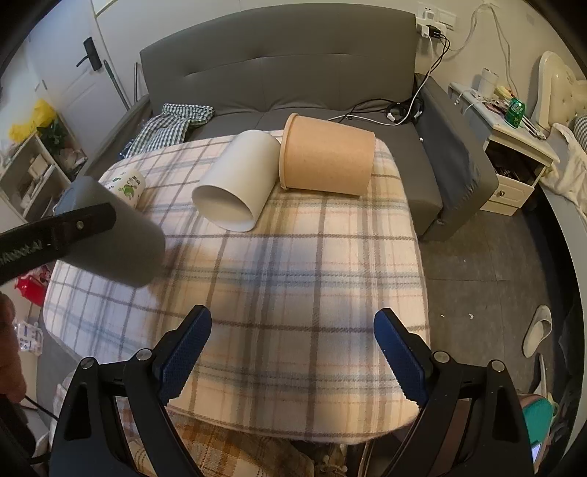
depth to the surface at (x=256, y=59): 613 millimetres
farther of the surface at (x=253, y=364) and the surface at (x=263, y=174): the surface at (x=263, y=174)
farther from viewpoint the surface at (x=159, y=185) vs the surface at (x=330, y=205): the surface at (x=159, y=185)
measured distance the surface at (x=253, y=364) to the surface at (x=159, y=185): 292 millimetres
